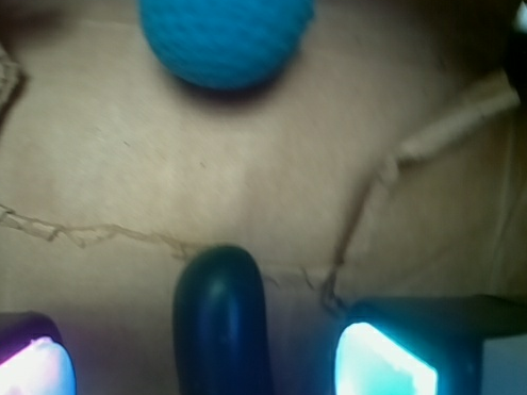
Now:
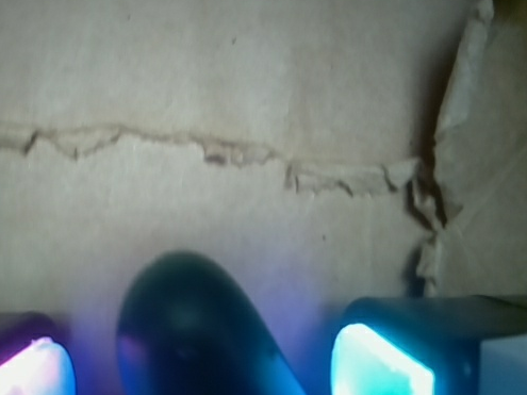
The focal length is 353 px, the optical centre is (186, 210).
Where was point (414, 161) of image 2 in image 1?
[329, 268]
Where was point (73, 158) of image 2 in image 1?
[82, 247]
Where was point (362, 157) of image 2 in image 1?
[291, 259]
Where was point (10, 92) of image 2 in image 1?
[42, 197]
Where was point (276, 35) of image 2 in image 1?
[235, 161]
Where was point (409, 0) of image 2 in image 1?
[357, 127]
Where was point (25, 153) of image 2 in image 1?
[50, 242]
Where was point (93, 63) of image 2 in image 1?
[99, 179]
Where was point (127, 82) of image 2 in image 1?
[121, 194]
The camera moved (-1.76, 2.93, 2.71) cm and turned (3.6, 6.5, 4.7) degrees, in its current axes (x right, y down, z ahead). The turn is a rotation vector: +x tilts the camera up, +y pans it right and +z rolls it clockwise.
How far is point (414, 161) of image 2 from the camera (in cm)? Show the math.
Same point in image 1: (329, 268)
Lens distortion: too large to triangulate
Estimated depth ≈ 7.0 cm
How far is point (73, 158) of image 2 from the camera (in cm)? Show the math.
Same point in image 1: (82, 247)
Lens distortion: small
Without the rotation = (82, 247) rotated by (-3.6, -6.5, -4.7) degrees = (40, 282)
Shift in y = 282 - 158 = 124 px
Pixels from centre = 282 - 210 = 72 px
Depth = (focal length × move down - pixels from centre × move ahead) / shift = (353 × 2.93 - 72 × 2.71) / 124 = (1034.29 - 195.12) / 124 = 839.17 / 124 = 6.8 cm
